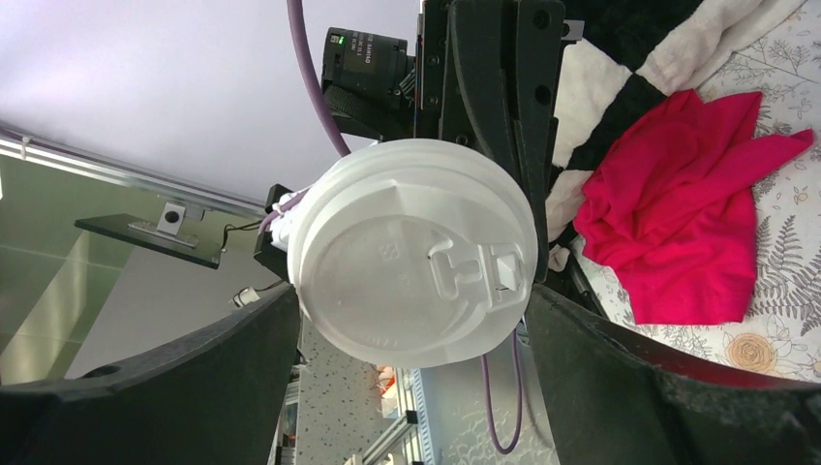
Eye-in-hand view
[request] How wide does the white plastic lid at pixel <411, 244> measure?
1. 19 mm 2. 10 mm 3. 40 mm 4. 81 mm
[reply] 4
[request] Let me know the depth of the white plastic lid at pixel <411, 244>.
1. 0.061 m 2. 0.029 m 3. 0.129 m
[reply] 3
